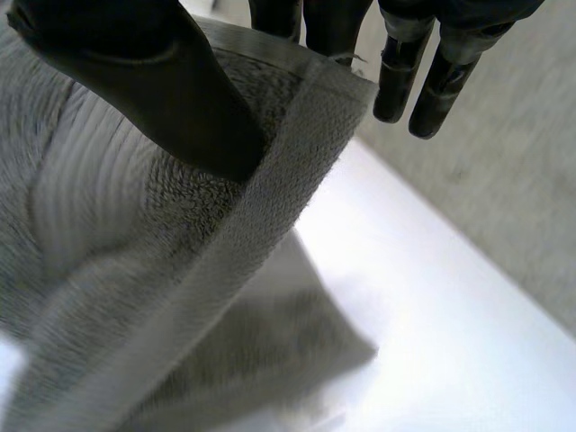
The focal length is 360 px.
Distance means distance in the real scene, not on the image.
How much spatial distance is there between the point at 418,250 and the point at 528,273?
0.688ft

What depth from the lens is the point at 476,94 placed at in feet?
1.89

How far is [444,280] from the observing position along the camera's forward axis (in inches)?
18.36

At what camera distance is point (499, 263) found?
1.904 ft

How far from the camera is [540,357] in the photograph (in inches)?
17.10

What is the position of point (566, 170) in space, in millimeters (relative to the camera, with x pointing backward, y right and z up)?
(-510, 409, 62)

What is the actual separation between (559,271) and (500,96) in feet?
0.93

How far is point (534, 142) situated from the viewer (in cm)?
53.2

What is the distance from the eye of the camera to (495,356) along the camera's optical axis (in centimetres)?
39.0

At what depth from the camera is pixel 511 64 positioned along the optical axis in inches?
21.22

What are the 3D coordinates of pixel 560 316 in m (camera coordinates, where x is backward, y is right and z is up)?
(-0.534, 0.419, -0.157)

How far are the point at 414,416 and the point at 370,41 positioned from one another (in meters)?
0.64

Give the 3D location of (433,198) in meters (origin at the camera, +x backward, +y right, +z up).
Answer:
(-0.639, 0.268, 0.026)

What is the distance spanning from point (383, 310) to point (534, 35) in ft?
1.55

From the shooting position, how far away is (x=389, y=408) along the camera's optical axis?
0.922 feet

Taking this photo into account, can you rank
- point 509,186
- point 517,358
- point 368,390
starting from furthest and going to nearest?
1. point 509,186
2. point 517,358
3. point 368,390

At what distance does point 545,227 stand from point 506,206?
6.1 centimetres

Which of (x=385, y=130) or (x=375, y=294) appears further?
(x=385, y=130)

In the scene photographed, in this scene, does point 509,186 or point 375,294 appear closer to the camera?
point 375,294

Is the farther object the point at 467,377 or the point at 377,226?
the point at 377,226

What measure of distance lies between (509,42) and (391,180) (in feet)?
0.90

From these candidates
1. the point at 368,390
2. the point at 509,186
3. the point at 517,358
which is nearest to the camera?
the point at 368,390

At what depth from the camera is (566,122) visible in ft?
1.65
